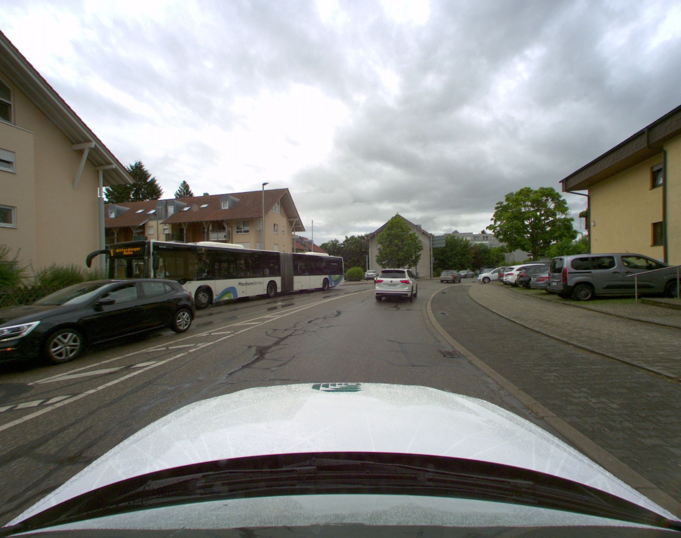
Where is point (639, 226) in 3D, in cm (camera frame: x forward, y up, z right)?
(1650, 223, 1584)

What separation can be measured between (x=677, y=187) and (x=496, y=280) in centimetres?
1817

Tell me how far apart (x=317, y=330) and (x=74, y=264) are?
19.0 m

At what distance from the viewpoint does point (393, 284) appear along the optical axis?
1421 cm

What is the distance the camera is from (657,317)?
7.81m

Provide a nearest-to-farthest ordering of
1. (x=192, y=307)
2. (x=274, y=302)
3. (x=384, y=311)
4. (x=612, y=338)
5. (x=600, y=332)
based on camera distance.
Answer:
(x=612, y=338) < (x=600, y=332) < (x=192, y=307) < (x=384, y=311) < (x=274, y=302)

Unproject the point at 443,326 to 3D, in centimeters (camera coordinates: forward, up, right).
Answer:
(828, -155, 277)

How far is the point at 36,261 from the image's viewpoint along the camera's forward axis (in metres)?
15.9

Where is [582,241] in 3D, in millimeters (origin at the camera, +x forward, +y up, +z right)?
(25768, 2223, 20118)

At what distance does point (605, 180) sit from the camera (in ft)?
63.9

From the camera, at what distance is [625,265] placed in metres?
11.7

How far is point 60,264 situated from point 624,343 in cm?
2485

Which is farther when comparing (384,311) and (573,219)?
(573,219)

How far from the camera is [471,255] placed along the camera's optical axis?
63611mm

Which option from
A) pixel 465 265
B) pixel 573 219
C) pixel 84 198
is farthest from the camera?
pixel 465 265

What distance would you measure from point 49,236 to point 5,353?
55.0 feet

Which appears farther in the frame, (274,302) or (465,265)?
(465,265)

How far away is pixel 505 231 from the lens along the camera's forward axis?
35151mm

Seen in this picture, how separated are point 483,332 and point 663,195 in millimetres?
13168

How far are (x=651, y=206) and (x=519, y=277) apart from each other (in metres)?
6.82

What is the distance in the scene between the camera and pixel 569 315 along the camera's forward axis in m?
8.93

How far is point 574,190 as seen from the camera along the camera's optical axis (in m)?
21.9

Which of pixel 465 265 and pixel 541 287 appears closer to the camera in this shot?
pixel 541 287
